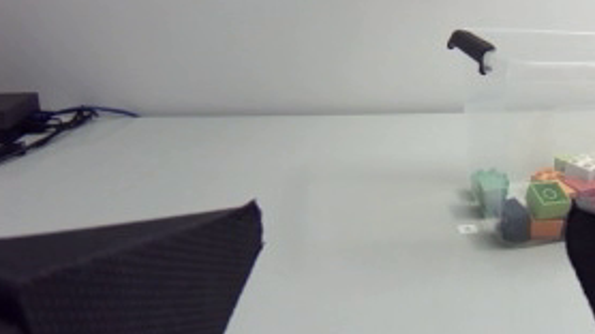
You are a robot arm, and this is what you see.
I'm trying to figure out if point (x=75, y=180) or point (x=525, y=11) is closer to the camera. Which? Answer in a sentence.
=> In the depth comparison of point (x=75, y=180) and point (x=525, y=11), the closer one is point (x=75, y=180).
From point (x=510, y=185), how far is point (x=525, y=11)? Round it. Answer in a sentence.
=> The distance separating point (x=510, y=185) and point (x=525, y=11) is roughly 19 in.
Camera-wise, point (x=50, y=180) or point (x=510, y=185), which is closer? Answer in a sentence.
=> Of the two, point (x=50, y=180) and point (x=510, y=185), the one nearest the camera is point (x=510, y=185).
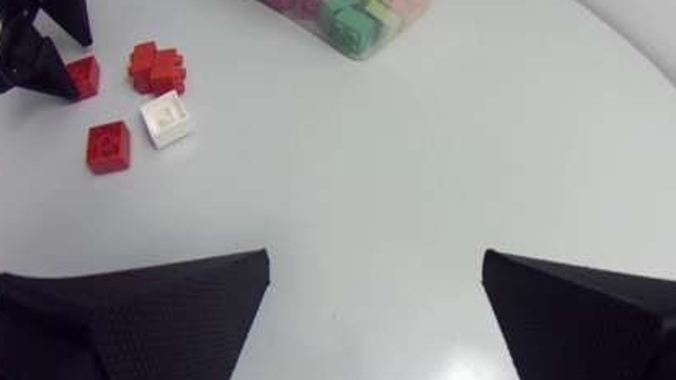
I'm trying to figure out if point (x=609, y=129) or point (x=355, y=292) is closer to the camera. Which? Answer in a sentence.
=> In the depth comparison of point (x=609, y=129) and point (x=355, y=292), the closer one is point (x=355, y=292).
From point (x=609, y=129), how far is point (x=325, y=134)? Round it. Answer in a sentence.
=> The distance separating point (x=609, y=129) and point (x=325, y=134) is roughly 13 in.
